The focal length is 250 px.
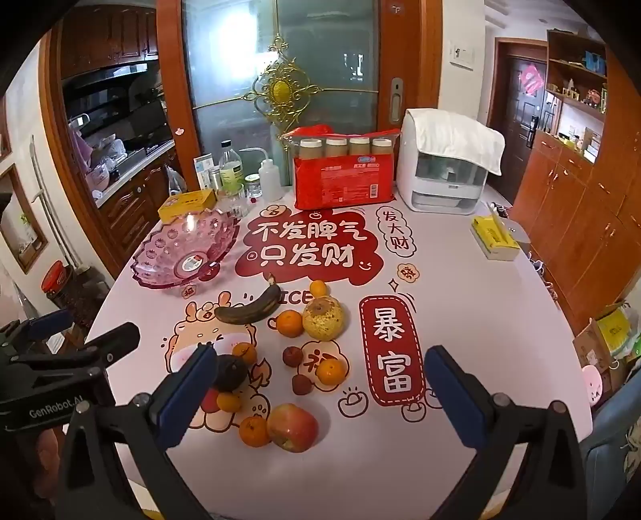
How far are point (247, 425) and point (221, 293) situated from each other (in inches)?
10.98

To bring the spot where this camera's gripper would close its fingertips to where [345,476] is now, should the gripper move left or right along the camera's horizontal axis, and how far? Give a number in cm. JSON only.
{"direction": "right", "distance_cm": 3.2}

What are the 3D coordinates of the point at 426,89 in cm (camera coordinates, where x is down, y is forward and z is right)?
(-56.4, 52.8, 31.6)

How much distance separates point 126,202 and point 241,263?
1356 mm

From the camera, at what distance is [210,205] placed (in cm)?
69.4

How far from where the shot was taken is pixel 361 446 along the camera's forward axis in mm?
274

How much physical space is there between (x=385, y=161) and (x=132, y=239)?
5.215 ft

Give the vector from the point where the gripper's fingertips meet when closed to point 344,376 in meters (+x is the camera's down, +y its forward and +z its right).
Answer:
(0.110, 0.205, 0.032)

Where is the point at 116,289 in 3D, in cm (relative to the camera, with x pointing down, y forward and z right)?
(3.6, 48.0, -54.1)

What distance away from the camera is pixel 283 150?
2.434ft

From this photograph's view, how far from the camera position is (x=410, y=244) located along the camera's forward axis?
1.848ft

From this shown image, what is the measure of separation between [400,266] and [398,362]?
0.730 feet

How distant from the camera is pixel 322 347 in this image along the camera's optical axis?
0.387 meters

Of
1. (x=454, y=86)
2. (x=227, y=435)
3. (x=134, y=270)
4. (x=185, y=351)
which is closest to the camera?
(x=227, y=435)

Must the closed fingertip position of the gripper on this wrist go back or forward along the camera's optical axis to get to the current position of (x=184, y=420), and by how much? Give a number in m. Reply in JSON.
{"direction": "back", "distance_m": 0.058}

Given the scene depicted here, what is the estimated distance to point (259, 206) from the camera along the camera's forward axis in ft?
2.310

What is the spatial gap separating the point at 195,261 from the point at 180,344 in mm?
221

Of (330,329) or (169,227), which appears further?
(169,227)

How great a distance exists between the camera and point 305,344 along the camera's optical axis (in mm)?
392

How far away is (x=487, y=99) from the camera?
184.2cm

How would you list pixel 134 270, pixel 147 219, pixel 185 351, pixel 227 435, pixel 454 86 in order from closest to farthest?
pixel 227 435
pixel 185 351
pixel 134 270
pixel 454 86
pixel 147 219

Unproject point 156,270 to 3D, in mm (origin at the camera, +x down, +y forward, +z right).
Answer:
(-12, 478, -383)

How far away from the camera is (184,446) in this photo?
259 mm

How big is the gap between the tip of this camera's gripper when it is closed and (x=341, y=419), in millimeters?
244

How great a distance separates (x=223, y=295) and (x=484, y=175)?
75.4 cm

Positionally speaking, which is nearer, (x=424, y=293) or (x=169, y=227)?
(x=424, y=293)

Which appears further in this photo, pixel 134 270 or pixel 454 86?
pixel 454 86
